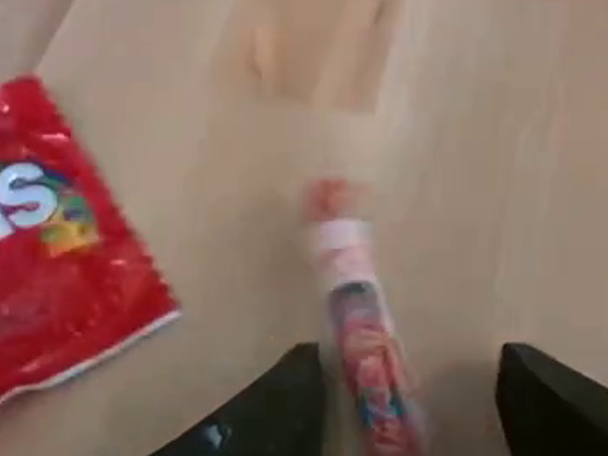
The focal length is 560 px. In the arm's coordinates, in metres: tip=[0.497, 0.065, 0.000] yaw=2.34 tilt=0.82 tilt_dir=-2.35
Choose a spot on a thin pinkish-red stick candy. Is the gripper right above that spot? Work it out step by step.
Thin pinkish-red stick candy: at (373, 379)
Spot straight below the gripper: (426, 379)
Offset right in the image ≈ -0.011 m
Offset up in the image ≈ -0.001 m
Image right, in the arm's axes = (cos(yaw), sin(yaw)) = (cos(2.34), sin(2.34)) = (-0.696, 0.718)
Image up, in the arm's axes = (-sin(yaw), cos(yaw)) = (-0.718, -0.696)
Move = offset right × image right + offset up × image up = -0.011 × (-0.696, 0.718) + (-0.001) × (-0.718, -0.696) = (0.008, -0.007) m
Goal = tip + move = (0.497, 0.065) + (0.008, -0.007) = (0.505, 0.058) m
Distance to move = √(0.008² + (-0.007)²) = 0.011 m
Lined up (within 0.02 m)? 0.011 < 0.02, so yes
